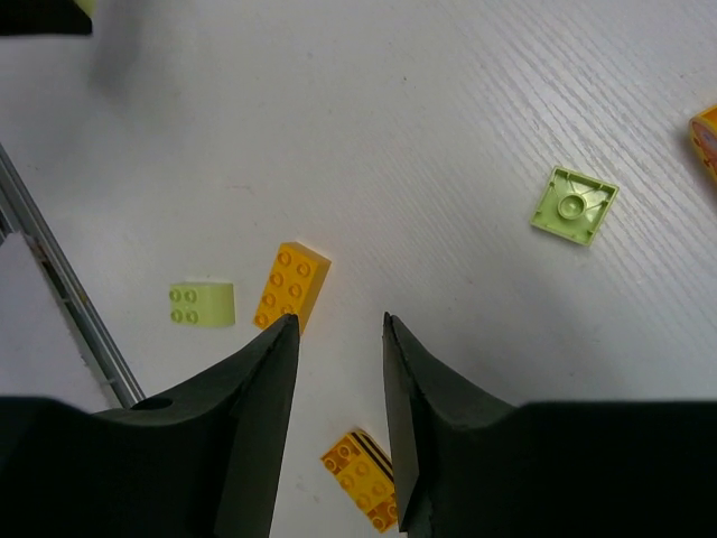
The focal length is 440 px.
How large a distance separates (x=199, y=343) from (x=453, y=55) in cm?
28.2

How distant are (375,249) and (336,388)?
0.103m

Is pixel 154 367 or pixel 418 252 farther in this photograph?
pixel 154 367

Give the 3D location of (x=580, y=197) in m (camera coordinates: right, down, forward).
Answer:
(0.112, -0.039, 0.219)

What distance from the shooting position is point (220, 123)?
0.328 metres

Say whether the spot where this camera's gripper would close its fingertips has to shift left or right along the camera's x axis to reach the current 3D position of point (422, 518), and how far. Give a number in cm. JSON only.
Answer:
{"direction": "right", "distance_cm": 1.8}

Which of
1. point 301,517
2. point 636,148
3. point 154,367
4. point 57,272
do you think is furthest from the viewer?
point 57,272

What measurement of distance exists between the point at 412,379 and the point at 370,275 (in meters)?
0.202

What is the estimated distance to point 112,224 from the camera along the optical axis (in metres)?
0.388

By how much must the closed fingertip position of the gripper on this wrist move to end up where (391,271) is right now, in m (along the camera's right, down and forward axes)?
(0.027, -0.019, 0.135)

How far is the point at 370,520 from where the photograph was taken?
311 mm

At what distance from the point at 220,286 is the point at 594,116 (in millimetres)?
269

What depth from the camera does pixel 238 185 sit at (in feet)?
1.074

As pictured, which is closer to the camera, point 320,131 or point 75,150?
point 320,131

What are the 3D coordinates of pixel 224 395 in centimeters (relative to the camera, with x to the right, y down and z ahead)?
(-2.5, 2.2, 8.0)

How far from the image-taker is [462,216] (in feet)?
0.861

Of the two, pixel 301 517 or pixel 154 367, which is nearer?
pixel 301 517

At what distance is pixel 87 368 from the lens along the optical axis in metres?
0.416

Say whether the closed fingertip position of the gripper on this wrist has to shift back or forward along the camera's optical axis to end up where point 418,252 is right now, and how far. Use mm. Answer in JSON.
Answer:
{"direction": "forward", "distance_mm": 127}

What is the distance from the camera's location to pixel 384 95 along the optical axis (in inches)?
10.78

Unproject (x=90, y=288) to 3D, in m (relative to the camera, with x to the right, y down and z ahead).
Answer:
(-0.254, 0.012, 0.411)

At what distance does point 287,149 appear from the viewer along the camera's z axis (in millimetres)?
307

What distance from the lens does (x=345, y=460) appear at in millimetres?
294

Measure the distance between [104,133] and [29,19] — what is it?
12.3 cm

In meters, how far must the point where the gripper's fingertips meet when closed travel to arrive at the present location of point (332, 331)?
0.160

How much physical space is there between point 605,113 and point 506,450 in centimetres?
24.1

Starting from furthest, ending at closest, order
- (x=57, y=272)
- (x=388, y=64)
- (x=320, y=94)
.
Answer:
(x=57, y=272), (x=320, y=94), (x=388, y=64)
